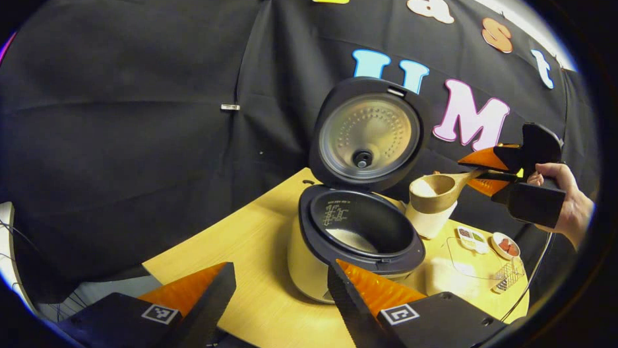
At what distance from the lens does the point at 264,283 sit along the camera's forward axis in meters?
0.35

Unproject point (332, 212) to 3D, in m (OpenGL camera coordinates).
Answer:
(0.053, -0.099, -0.466)

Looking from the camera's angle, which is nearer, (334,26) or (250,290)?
(250,290)

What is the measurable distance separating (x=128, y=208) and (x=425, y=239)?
1072mm

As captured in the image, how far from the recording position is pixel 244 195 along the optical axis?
1.06 metres

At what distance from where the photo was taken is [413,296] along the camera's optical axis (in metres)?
0.09

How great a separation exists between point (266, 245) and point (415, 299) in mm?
414

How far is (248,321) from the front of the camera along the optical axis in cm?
25.8

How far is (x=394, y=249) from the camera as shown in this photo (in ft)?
1.20

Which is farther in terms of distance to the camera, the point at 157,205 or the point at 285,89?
the point at 285,89

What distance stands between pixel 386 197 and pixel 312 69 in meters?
0.70

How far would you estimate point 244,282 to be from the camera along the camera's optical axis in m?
0.34

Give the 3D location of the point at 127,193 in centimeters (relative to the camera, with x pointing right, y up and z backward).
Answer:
(-64.7, -8.9, -54.8)

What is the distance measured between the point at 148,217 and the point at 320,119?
31.21 inches

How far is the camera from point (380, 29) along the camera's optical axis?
2.274 feet

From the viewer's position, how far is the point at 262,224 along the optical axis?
0.52m

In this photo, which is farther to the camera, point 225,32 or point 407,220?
point 225,32
